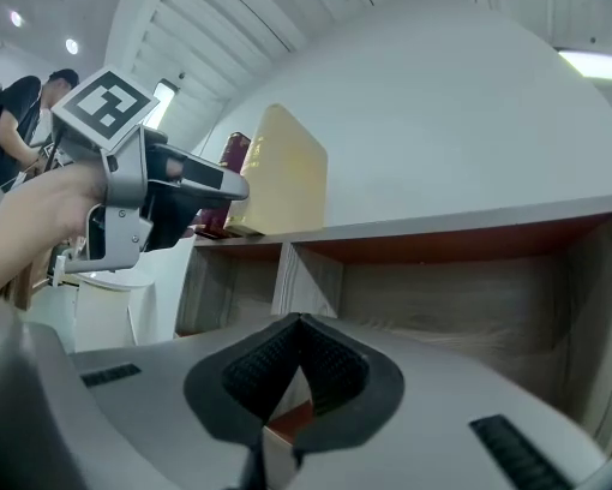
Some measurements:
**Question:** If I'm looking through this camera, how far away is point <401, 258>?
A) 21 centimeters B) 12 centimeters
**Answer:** A)

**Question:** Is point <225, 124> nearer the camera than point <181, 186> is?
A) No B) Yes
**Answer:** A)

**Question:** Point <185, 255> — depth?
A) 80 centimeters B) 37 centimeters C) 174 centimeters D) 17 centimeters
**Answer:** A)

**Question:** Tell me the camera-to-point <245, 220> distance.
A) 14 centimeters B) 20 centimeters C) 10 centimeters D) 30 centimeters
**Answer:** B)

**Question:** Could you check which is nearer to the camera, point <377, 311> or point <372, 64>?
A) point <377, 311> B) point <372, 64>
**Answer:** A)

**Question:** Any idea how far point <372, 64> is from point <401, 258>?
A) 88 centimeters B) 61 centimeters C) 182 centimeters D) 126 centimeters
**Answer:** B)

